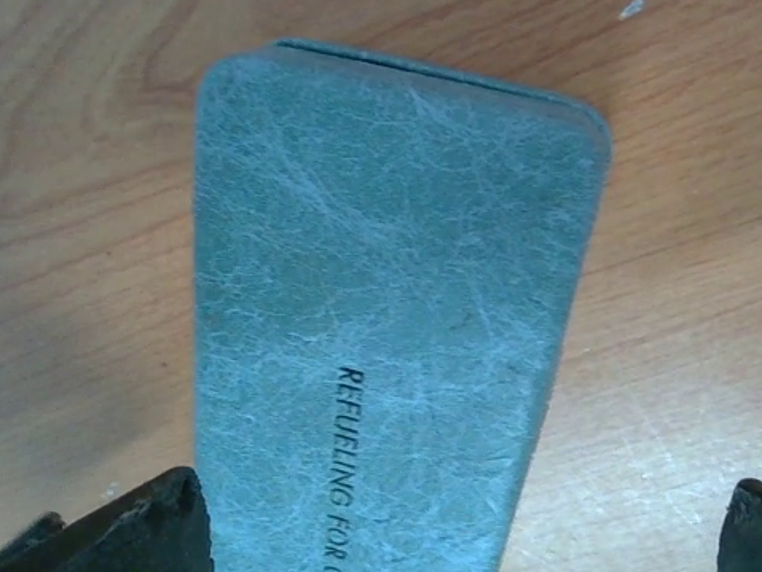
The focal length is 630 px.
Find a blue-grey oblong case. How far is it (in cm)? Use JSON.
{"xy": [396, 209], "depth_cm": 9.6}
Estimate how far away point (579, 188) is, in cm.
9.0
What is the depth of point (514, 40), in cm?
11.6
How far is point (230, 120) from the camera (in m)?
0.097
